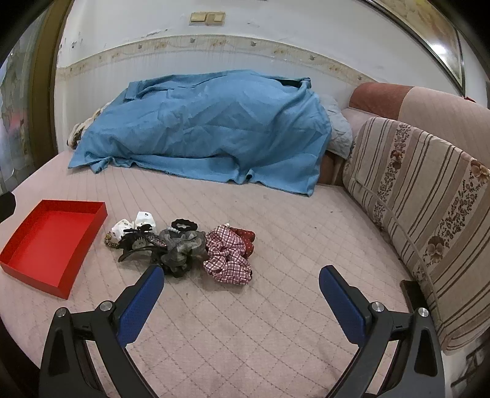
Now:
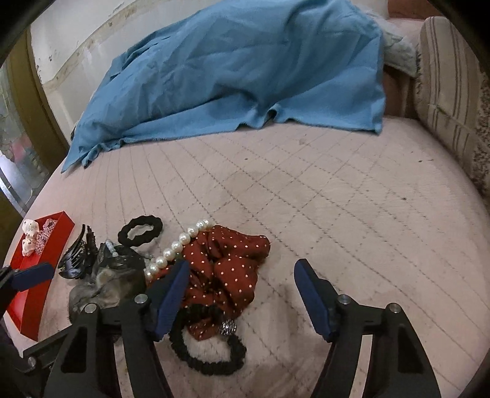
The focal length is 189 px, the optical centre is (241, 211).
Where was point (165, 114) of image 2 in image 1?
[175, 156]
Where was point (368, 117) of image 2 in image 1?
[305, 186]
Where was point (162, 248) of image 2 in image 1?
hidden
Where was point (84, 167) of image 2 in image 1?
[95, 172]
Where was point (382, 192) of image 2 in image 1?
[303, 225]
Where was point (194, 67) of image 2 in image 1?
[208, 131]
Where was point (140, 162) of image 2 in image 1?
[161, 187]
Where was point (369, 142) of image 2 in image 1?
[302, 201]
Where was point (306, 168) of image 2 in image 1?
[266, 211]
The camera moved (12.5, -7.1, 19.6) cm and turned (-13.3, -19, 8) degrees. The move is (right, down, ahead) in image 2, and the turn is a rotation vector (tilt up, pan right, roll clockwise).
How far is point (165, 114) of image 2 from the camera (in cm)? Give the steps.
Match in image 1: (175, 156)
Lens distortion: too large to triangulate
Depth ≈ 39.0 cm
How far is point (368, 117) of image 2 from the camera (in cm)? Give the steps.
Match in image 1: (305, 186)
Lens distortion: too large to triangulate
Depth ≈ 26.3 cm
